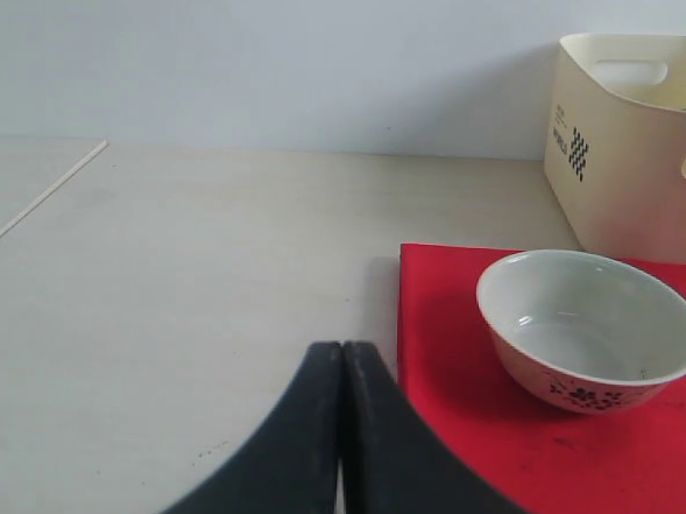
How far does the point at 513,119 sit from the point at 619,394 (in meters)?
0.41

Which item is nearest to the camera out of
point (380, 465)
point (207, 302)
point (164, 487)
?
point (380, 465)

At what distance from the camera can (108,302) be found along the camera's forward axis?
1.463 ft

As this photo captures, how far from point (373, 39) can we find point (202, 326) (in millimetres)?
366

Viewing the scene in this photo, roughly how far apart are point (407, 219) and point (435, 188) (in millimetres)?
80

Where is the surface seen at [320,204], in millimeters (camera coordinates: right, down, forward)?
(-23, -54, 581)

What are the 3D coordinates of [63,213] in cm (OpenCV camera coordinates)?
(-27.1, -4.2, 55.8)

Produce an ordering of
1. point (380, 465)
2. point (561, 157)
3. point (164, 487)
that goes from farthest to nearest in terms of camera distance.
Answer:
1. point (561, 157)
2. point (164, 487)
3. point (380, 465)

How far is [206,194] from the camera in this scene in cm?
59.8

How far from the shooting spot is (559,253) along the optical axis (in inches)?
15.49

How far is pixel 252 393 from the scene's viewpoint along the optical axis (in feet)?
1.22

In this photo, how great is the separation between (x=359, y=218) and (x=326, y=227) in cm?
3.6

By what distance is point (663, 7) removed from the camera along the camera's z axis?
22.29 inches

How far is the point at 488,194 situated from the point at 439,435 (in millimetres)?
390

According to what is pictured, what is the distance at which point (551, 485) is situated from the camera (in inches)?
12.06

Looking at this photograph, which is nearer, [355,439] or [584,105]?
[355,439]

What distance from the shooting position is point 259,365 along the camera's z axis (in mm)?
393

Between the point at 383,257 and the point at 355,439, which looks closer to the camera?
the point at 355,439

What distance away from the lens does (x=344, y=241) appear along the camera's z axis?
20.45 inches

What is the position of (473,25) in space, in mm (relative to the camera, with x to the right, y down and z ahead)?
(136, -241, 589)

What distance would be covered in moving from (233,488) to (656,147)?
0.43 m

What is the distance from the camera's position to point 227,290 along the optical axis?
459mm

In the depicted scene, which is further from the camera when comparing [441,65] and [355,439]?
[441,65]
